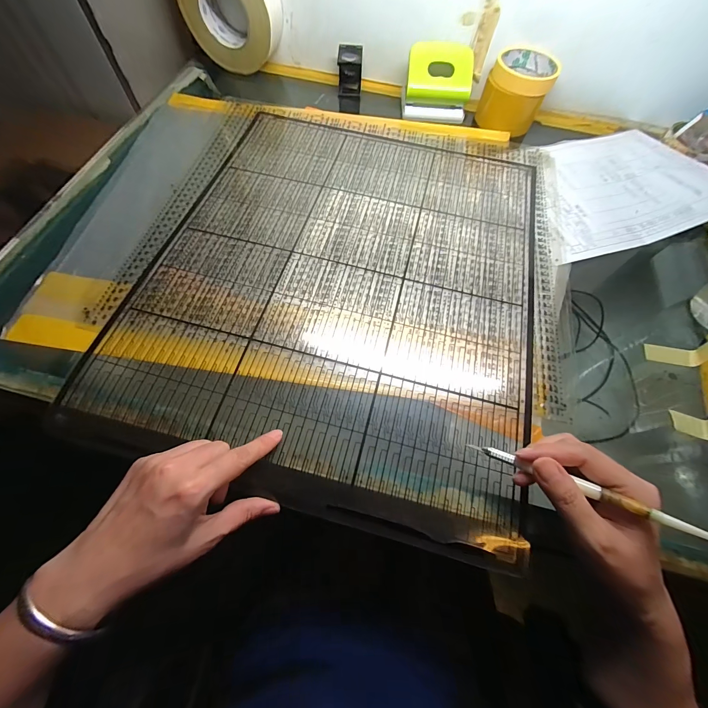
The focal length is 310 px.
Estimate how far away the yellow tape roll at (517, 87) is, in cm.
48.5
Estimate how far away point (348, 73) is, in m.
0.51
